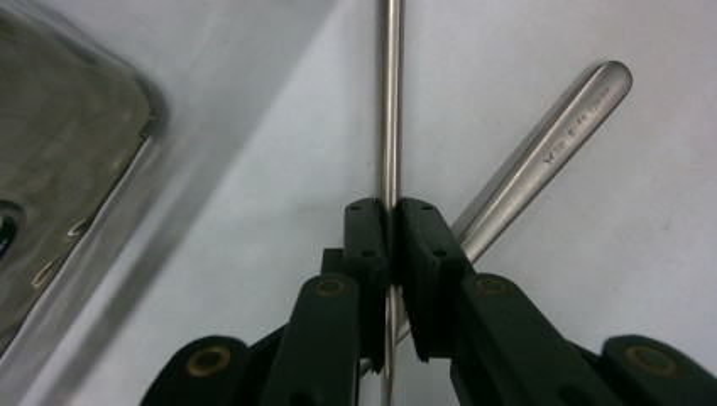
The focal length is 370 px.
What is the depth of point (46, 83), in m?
0.063
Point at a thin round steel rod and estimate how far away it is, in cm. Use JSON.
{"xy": [389, 102], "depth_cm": 11.0}
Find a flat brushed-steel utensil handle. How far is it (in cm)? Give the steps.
Location: (541, 153)
Endpoints: (528, 145), (557, 171)
Apparent size = √((557 − 528)² + (171 − 145)²) = 39 px
Real size ≈ 1.3 cm
Distance from the camera = focal length × real size / apparent size = 370 × 1.3 / 39 = 12.3 cm
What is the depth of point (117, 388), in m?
0.116
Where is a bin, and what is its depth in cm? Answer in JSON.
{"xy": [68, 170], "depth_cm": 8.2}
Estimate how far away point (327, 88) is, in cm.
11.0
